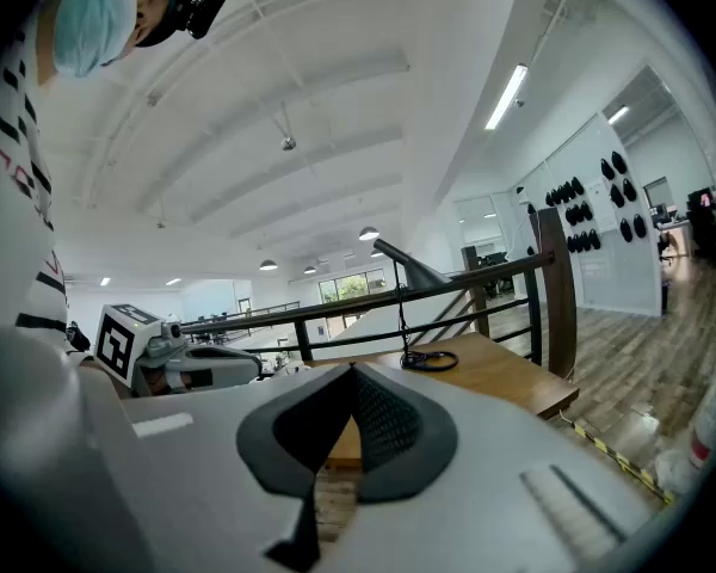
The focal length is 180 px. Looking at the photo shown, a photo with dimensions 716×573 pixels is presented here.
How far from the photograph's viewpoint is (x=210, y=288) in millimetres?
5549

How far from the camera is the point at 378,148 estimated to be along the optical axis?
3017 mm

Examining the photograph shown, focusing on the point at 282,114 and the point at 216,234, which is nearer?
the point at 282,114

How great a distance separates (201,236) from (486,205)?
7.261 metres

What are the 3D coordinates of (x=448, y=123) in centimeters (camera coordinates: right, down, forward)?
(96.9, -170.2, 137.1)

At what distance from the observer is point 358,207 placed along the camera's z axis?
503.6cm

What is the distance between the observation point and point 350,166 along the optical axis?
343.6cm

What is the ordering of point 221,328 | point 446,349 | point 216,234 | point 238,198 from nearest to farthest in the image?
point 446,349 → point 221,328 → point 238,198 → point 216,234

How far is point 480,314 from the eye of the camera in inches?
36.85

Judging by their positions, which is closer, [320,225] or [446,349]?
[446,349]

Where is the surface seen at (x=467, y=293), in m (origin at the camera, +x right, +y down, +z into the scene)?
(1.546, 0.106, 2.343)

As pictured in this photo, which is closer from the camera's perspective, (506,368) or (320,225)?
(506,368)

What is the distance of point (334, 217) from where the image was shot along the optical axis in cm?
535.3

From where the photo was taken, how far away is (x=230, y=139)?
74.83 inches

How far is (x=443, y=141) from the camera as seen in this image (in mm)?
1630

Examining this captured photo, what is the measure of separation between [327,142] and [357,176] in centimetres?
125.8

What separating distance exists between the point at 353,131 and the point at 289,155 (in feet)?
4.114

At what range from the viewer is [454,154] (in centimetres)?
153.7

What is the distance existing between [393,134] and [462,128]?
82.93 inches

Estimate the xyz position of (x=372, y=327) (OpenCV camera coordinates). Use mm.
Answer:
(184, 508, 2195)

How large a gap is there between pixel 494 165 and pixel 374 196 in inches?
119.79

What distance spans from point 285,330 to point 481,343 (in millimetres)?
8291

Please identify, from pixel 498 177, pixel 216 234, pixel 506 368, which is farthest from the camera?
pixel 216 234
